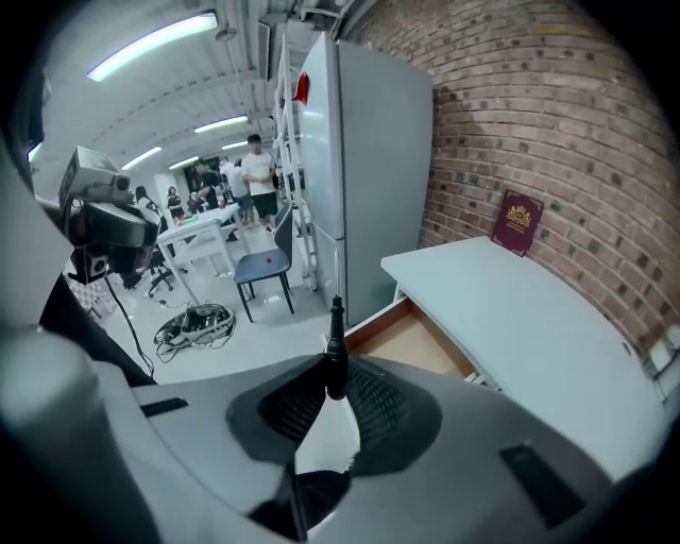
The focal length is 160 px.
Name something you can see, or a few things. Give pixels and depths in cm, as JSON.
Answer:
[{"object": "screwdriver", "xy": [335, 356], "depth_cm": 10.8}]

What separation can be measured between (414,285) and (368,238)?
465 millimetres

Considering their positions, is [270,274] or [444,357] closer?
[444,357]

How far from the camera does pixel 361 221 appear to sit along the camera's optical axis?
2.272 feet

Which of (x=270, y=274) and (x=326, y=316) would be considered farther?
(x=326, y=316)

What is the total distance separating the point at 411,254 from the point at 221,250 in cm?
125.3

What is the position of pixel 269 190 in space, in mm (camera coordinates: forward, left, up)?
(2158, 1058, 1272)

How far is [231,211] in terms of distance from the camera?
1214mm

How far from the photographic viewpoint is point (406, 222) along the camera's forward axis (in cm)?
79.9

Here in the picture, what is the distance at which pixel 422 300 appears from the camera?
299 millimetres

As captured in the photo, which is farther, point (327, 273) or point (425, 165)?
point (327, 273)

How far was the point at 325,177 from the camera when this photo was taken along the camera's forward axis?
59.1 cm

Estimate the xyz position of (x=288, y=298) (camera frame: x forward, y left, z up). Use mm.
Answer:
(1148, 375, -173)

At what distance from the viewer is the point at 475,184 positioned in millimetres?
535

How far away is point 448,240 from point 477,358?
2.503ft

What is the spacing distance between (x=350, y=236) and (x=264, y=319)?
3.135 ft

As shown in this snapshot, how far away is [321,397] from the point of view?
0.099 meters

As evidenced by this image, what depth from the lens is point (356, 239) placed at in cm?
73.1
